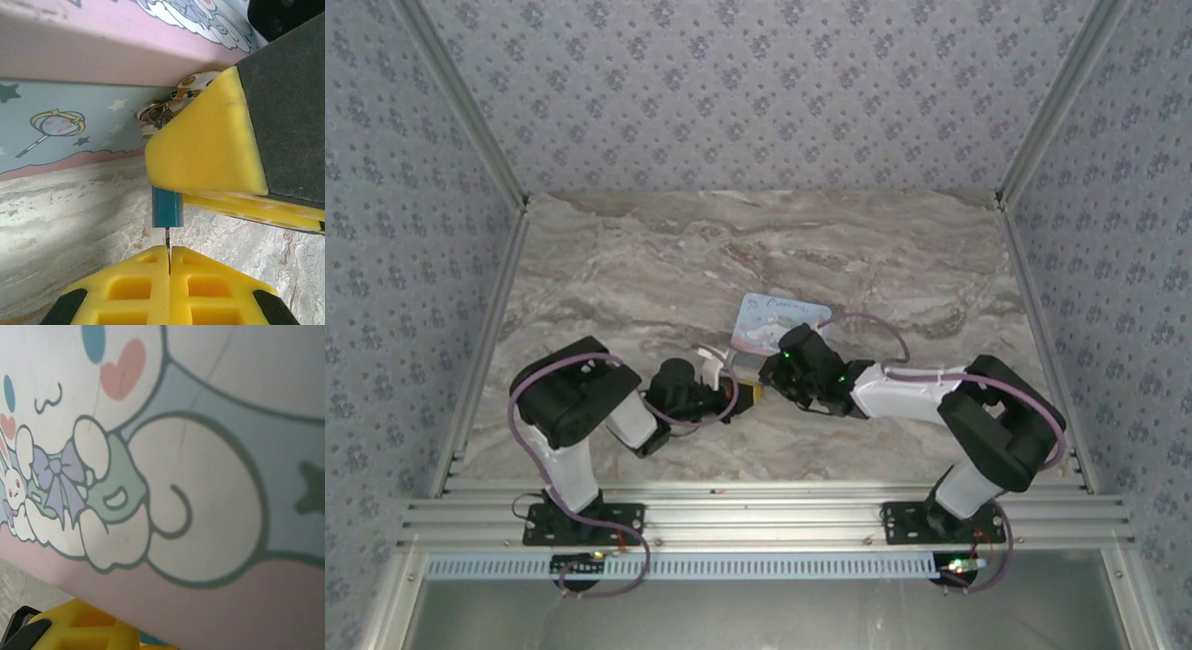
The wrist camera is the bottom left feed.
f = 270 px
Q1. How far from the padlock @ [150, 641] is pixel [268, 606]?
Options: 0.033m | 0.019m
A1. 0.033m

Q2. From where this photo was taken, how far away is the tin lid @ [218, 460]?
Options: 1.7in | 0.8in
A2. 1.7in

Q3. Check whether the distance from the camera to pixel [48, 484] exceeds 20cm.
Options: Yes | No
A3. No

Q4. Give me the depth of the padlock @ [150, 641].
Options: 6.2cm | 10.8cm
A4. 6.2cm

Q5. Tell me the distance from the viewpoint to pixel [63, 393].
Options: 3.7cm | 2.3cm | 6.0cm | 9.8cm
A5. 6.0cm

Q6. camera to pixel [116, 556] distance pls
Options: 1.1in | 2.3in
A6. 2.3in

